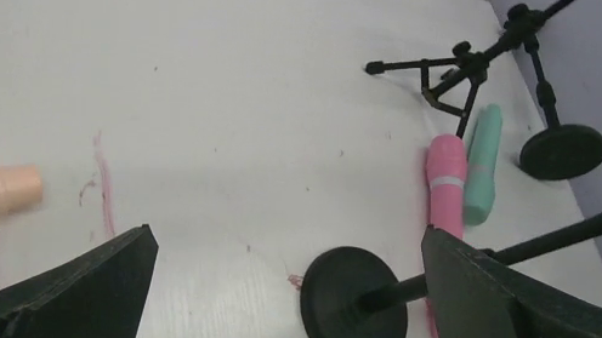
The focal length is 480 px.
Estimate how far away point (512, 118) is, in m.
0.749
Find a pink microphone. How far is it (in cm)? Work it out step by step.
Location: (446, 161)
Edge pixels: (429, 186), (463, 186)
Apparent size = 463 - 429 = 34 px
True size: about 3.7 cm
Depth = focal length * true size / apparent size = 480 * 3.7 / 34 = 52.2 cm
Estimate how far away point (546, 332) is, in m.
0.074
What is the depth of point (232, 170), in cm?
40.9
